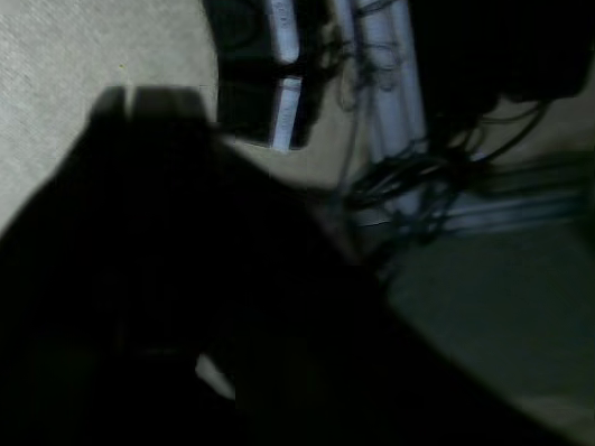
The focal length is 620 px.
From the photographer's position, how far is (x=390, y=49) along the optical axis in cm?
64.6

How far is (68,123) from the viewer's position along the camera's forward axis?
2.412 ft

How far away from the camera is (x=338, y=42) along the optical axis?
636 millimetres

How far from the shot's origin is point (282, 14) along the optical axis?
0.60m

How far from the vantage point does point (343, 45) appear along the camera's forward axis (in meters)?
0.64

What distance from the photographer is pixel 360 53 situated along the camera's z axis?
2.132 ft

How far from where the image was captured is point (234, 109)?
694 mm

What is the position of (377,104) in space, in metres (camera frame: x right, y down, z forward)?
(0.084, -0.131, 0.701)

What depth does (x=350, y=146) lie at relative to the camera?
74.9 centimetres

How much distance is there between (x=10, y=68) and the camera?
26.09 inches

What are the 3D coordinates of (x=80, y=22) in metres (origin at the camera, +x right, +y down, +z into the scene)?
(-0.234, -0.217, 0.621)

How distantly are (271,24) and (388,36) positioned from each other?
0.12m

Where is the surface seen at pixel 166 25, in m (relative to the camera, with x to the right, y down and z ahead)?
(-0.140, -0.213, 0.633)
